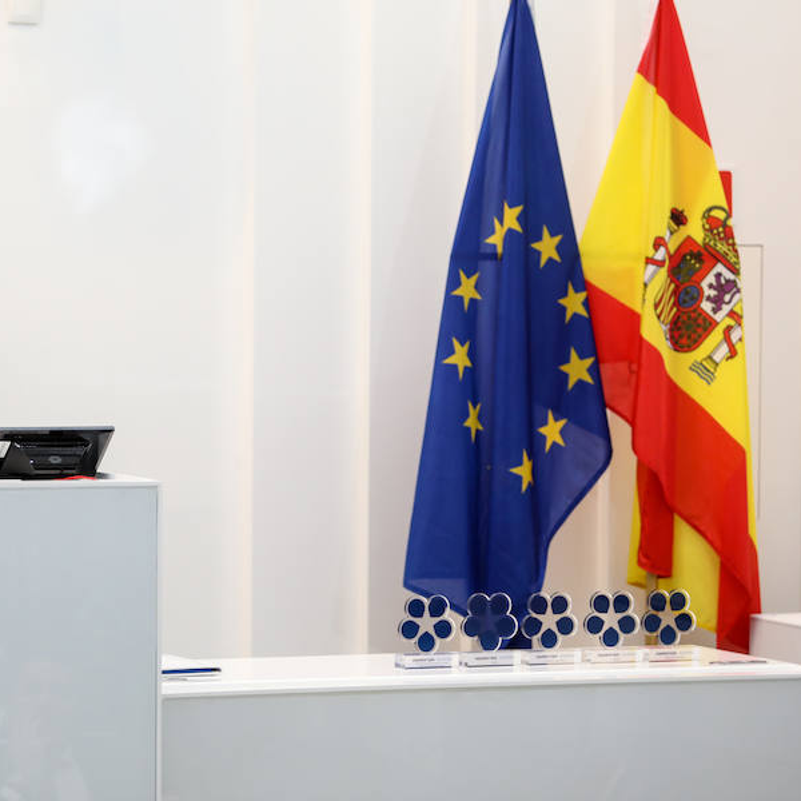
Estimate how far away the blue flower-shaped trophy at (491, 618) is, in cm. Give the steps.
Endpoints: (463, 622), (519, 621)
Real size ≈ 11.6 cm
Size in the image = √((519 − 463)² + (622 − 621)²) = 56 px
Focal length ≈ 2690 px
Distance from the camera = focal length × real size ÷ size in the image = 2690 × 11.6 ÷ 56 = 557.2 cm
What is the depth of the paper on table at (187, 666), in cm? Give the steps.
Endpoints: (161, 665), (222, 669)
Real size ≈ 12.0 cm
Size in the image = √((222 − 161)² + (669 − 665)²) = 61 px
Distance from the camera = focal length × real size ÷ size in the image = 2690 × 12.0 ÷ 61 = 529.2 cm
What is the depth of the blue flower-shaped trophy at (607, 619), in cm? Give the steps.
Endpoints: (582, 620), (640, 620)
Real size ≈ 12.3 cm
Size in the image = 640 − 582 = 58 px
Distance from the camera = focal length × real size ÷ size in the image = 2690 × 12.3 ÷ 58 = 570.5 cm
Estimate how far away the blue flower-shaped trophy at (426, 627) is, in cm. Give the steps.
Endpoints: (397, 627), (456, 627)
Real size ≈ 12.1 cm
Size in the image = 456 − 397 = 59 px
Distance from the camera = focal length × real size ÷ size in the image = 2690 × 12.1 ÷ 59 = 551.7 cm
